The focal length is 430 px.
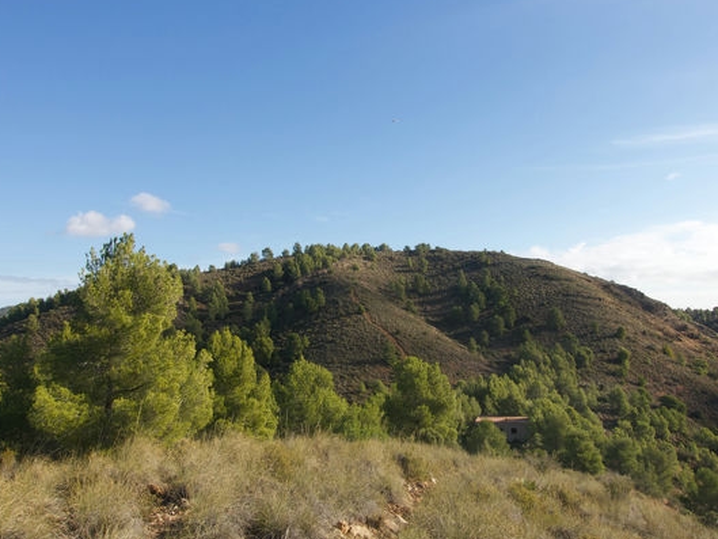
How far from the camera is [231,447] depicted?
8104mm

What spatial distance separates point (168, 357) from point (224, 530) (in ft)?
25.5

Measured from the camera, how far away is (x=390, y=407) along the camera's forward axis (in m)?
29.6

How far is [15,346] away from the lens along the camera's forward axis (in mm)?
15472

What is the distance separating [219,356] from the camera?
21580 millimetres

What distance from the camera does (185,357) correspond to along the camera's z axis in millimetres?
12761

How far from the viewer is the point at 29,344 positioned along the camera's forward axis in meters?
16.1

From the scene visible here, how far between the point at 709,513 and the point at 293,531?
112 feet

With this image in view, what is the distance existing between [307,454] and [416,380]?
20941mm

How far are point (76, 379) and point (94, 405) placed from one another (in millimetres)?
848

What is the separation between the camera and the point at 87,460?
269 inches

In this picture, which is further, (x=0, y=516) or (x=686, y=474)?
(x=686, y=474)

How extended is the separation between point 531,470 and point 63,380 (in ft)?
44.6

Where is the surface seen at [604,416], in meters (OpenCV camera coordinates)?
(31.74, 19.08, 54.71)

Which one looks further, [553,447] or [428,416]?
[553,447]

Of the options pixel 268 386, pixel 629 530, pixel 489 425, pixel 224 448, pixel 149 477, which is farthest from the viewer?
pixel 489 425

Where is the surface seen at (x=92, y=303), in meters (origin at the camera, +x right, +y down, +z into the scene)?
(-6.77, 0.90, 11.14)

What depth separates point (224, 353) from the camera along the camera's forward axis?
855 inches

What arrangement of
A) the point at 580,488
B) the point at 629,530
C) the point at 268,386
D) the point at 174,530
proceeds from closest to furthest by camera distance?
the point at 174,530 → the point at 629,530 → the point at 580,488 → the point at 268,386

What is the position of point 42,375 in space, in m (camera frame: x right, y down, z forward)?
(-8.31, 2.82, 11.55)

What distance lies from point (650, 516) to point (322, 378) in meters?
23.9

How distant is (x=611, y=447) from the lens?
4040 centimetres

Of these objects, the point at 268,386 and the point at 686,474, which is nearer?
the point at 268,386
